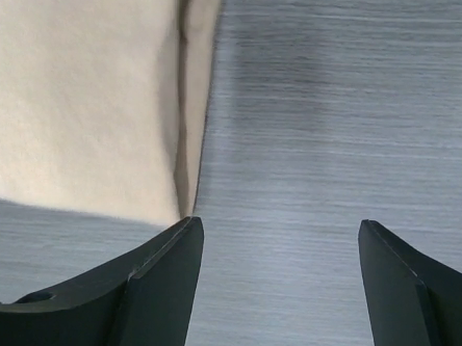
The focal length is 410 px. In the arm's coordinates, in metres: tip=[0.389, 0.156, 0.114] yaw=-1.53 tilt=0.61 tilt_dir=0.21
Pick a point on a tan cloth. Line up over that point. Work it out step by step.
Tan cloth: pixel (83, 28)
Spot straight below the gripper: (299, 166)
Offset right in the picture ≈ -0.121 m
Offset up in the picture ≈ 0.077 m
Picture right, in the arm's axes = (cos(yaw), sin(yaw)) = (cos(-1.53), sin(-1.53)) = (0.041, -0.999)
Picture up, in the arm's axes = (-sin(yaw), cos(yaw)) = (0.999, 0.041)
Move = offset right · picture right + offset up · picture up = -0.121 · (0.041, -0.999) + 0.077 · (0.999, 0.041) = (0.072, 0.124) m
Target = tip + move = (0.389, 0.156) + (0.072, 0.124) = (0.461, 0.280) m
Length of the move = √(0.072² + 0.124²) = 0.143 m
Lined up already (within 0.02 m)? 0.143 ≥ 0.02, so no
